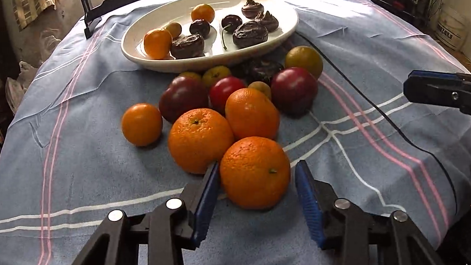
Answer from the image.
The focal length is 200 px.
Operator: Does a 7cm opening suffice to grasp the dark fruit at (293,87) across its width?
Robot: Yes.
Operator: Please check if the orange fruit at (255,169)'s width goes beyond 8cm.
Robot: No.
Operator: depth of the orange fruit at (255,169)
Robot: 10.4cm.
